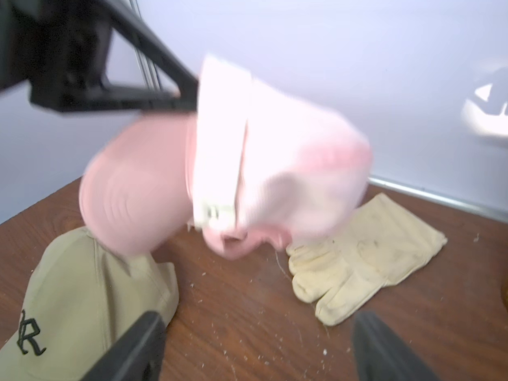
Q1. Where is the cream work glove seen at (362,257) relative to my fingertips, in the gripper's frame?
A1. Right 6.9 in; down 8.4 in; forward 10.1 in.

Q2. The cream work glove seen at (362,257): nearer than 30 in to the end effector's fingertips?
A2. Yes.

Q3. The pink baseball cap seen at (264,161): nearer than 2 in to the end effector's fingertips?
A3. No.

